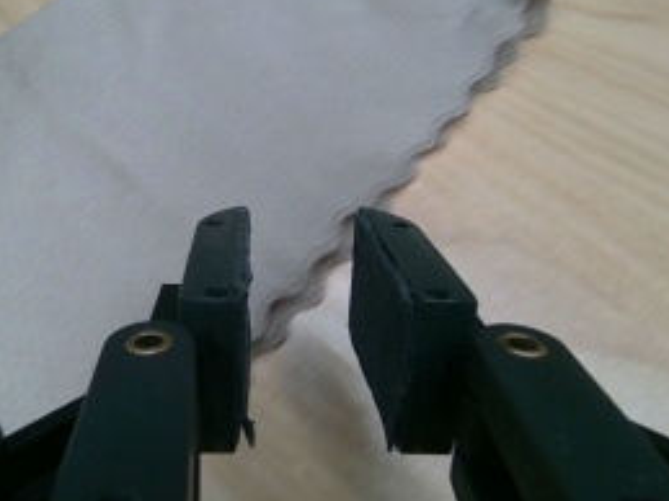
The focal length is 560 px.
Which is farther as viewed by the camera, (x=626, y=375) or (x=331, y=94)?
(x=331, y=94)

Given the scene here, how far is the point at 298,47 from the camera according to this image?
17.2 cm

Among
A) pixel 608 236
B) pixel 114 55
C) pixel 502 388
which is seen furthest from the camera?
pixel 114 55

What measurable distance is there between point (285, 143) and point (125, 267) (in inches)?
2.16

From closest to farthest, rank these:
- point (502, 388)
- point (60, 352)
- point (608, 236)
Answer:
point (502, 388) → point (60, 352) → point (608, 236)

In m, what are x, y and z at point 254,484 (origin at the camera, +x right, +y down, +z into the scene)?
(-0.016, 0.047, 0.113)

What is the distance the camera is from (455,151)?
15.6cm

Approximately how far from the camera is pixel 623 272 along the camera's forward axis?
14.2 centimetres

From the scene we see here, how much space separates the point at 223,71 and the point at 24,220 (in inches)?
2.85

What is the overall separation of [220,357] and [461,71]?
0.13 metres

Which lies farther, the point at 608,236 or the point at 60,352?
the point at 608,236

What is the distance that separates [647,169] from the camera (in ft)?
0.51

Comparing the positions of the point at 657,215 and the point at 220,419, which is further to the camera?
the point at 657,215

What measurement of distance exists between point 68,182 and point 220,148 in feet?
0.14

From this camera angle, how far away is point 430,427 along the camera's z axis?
0.08 m

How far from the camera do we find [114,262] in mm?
133

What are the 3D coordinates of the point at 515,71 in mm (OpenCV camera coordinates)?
(52, -52, 171)

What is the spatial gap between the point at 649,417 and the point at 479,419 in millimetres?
73

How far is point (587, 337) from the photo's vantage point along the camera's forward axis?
0.437 feet

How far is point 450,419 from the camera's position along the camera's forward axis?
0.08 meters

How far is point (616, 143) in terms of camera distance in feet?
0.53

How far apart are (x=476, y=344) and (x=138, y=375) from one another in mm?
40

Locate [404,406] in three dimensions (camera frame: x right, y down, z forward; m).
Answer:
(0.009, 0.020, 0.075)
